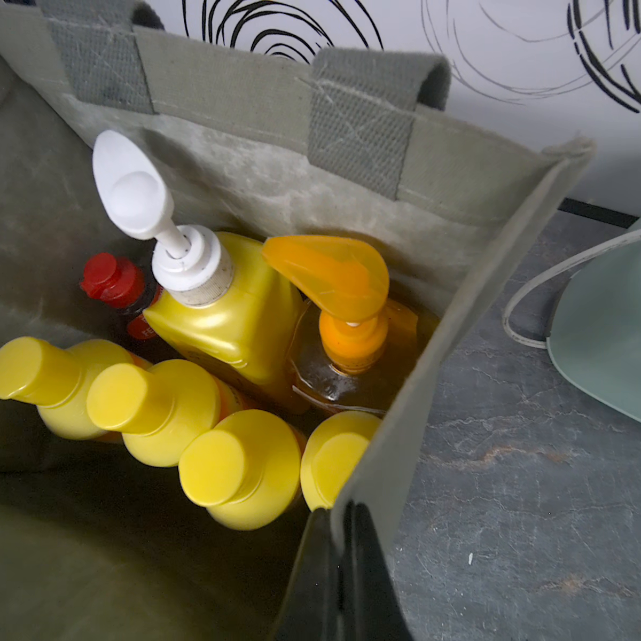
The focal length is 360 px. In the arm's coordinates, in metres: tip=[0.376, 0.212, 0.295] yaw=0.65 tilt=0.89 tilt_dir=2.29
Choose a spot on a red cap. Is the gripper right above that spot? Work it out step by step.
Red cap: pixel (114, 279)
Going straight down, the gripper lands at: (362, 501)
Offset right in the image ≈ -0.143 m
Offset up in the image ≈ 0.115 m
Image right, in the arm's axes = (cos(yaw), sin(yaw)) = (cos(0.65), sin(0.65)) = (0.796, 0.605)
Image up, in the arm's axes = (-sin(yaw), cos(yaw)) = (-0.605, 0.796)
Move = offset right * image right + offset up * image up = -0.143 * (0.796, 0.605) + 0.115 * (-0.605, 0.796) = (-0.183, 0.005) m
Goal = tip + move = (0.376, 0.212) + (-0.183, 0.005) = (0.193, 0.217) m
Length of the move = sqrt((-0.183)^2 + 0.005^2) = 0.183 m
Lined up (within 0.02 m)? 0.183 >= 0.02, so no
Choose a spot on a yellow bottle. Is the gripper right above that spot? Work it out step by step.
Yellow bottle: pixel (242, 461)
Going straight down, the gripper lands at: (362, 501)
Offset right in the image ≈ -0.041 m
Offset up in the image ≈ 0.016 m
Image right, in the arm's axes = (cos(yaw), sin(yaw)) = (cos(0.65), sin(0.65)) = (0.796, 0.605)
Image up, in the arm's axes = (-sin(yaw), cos(yaw)) = (-0.605, 0.796)
Move = offset right * image right + offset up * image up = -0.041 * (0.796, 0.605) + 0.016 * (-0.605, 0.796) = (-0.042, -0.012) m
Goal = tip + move = (0.376, 0.212) + (-0.042, -0.012) = (0.334, 0.200) m
Length of the move = sqrt((-0.042)^2 + (-0.012)^2) = 0.044 m
Lined up (within 0.02 m)? 0.044 >= 0.02, so no
